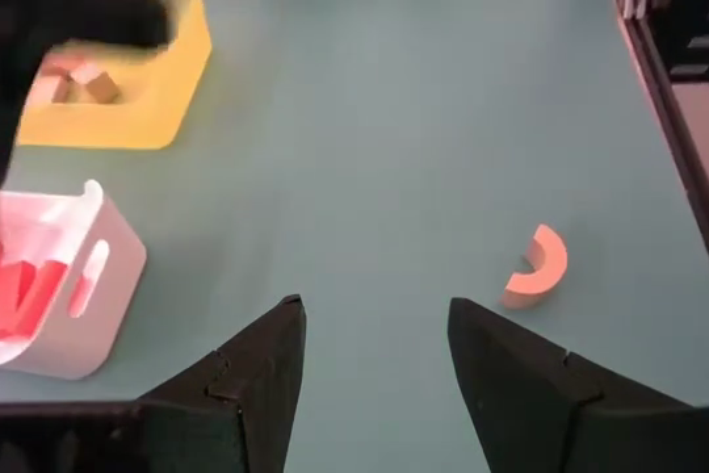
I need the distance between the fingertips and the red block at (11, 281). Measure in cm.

37.7

